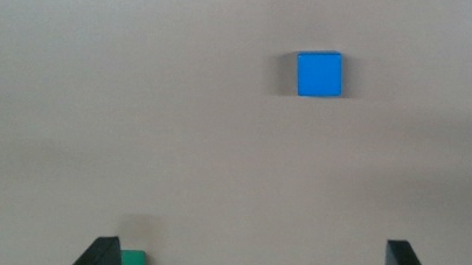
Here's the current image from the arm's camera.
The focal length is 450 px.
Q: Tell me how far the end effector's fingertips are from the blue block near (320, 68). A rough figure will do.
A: It measures 366 millimetres.
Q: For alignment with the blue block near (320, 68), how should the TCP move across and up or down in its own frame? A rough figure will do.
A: It's 51 millimetres right and 40 millimetres up.
